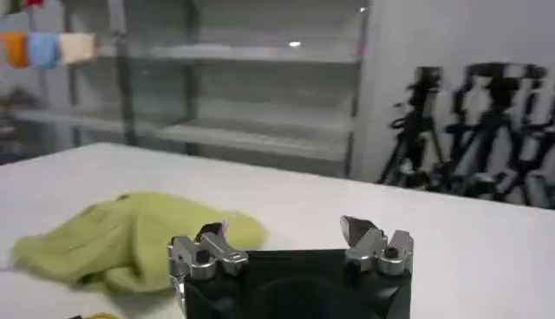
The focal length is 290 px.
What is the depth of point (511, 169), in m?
1.161
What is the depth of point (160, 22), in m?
1.332
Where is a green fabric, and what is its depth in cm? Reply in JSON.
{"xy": [102, 250], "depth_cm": 30.3}
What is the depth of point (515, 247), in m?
0.420
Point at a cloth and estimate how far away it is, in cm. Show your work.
Pixel: (43, 48)
Opposite edges: (43, 33), (43, 68)
Size in pixels = 68 - 33 = 35 px
Real size ≈ 17.2 cm
Distance from the camera = focal length · real size / size in pixels = 290 · 17.2 / 35 = 142.5 cm
